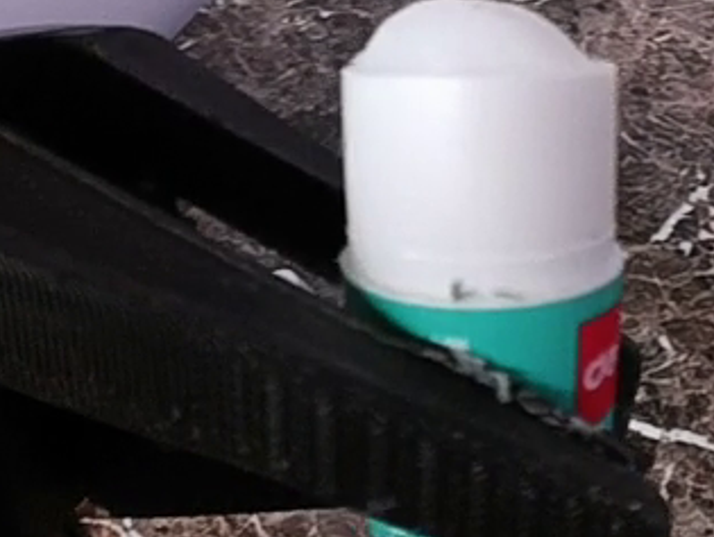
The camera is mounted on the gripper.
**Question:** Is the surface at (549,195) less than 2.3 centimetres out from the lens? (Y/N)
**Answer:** N

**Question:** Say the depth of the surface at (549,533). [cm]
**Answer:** 5.2 centimetres

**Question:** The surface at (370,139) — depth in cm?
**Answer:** 5.6 centimetres

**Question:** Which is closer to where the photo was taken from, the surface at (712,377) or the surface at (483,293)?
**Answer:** the surface at (483,293)

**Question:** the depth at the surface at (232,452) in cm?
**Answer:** 5.1 centimetres

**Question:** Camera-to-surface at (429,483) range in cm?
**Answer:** 5.1 centimetres

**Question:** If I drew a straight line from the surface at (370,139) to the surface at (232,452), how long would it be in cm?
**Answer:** 2.4 centimetres

